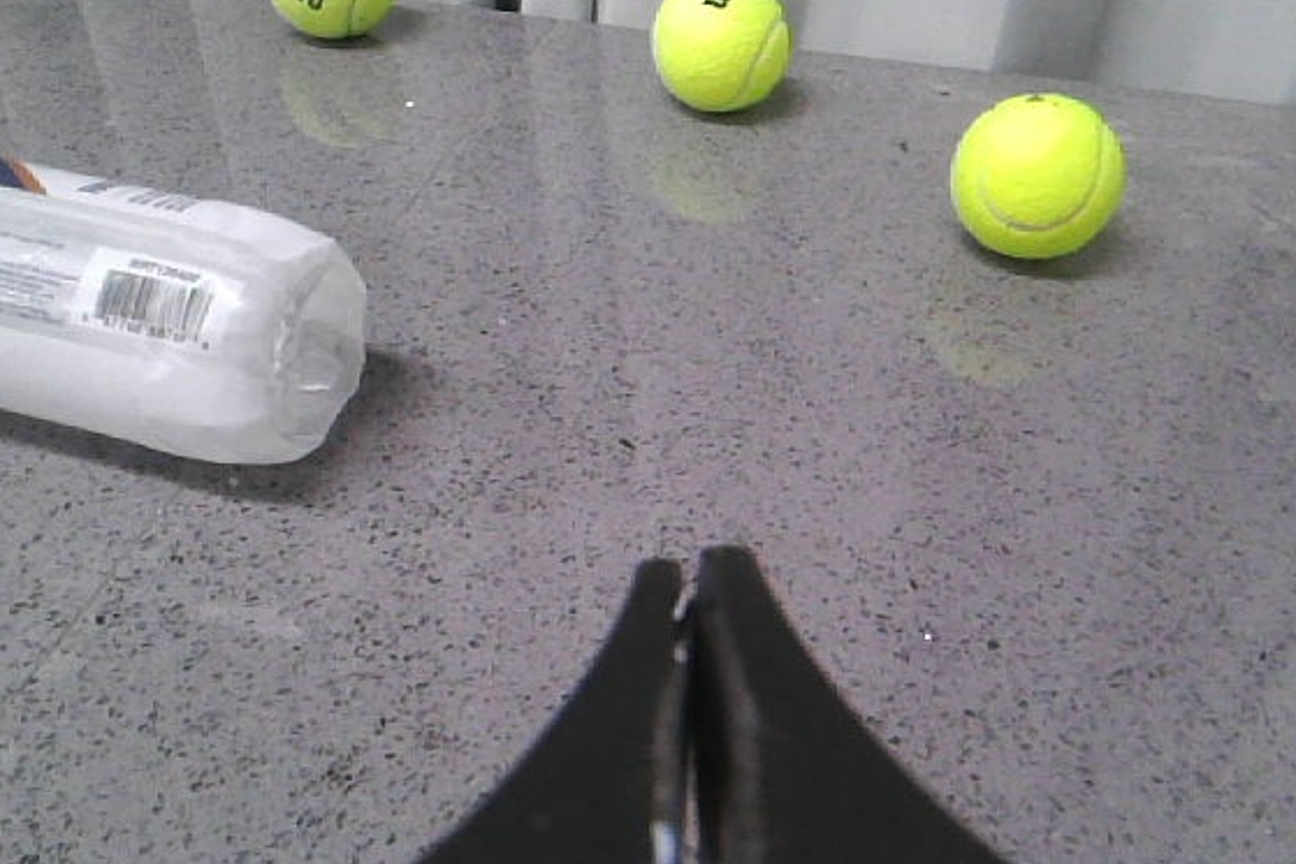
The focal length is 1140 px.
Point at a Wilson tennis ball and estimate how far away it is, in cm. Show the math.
Pixel: (1037, 174)
Endpoints: (951, 176), (1123, 176)
Size in the image = 1123 − 951 = 172 px
Real size ≈ 6.6 cm
Distance = focal length × real size / size in the image = 1140 × 6.6 / 172 = 43.7 cm
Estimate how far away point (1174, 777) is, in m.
0.280
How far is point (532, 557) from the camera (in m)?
0.325
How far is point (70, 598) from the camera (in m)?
0.302
